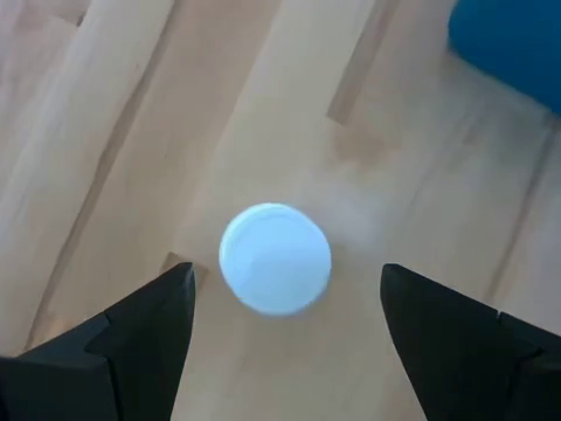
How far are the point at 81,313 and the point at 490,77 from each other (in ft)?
0.90

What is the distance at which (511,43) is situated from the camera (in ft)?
0.63

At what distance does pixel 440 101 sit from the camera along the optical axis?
0.23 meters

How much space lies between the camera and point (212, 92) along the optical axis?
0.21 m

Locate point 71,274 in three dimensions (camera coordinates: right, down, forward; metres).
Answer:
(-0.121, 0.037, 0.210)

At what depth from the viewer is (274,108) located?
0.22 m

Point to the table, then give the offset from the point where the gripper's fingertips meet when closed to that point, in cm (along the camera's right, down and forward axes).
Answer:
(53, 140), offset (-13.4, -6.0, 9.9)

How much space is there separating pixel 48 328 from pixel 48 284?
25 millimetres

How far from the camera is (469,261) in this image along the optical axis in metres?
0.23

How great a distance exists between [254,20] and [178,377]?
197 millimetres

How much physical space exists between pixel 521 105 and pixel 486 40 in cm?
5.3

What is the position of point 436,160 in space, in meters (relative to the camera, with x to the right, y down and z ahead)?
(0.090, -0.029, 0.225)

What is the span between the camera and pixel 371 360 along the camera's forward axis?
0.22m

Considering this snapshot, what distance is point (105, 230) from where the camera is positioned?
0.21m

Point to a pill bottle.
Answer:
(275, 260)

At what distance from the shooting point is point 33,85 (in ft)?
0.68
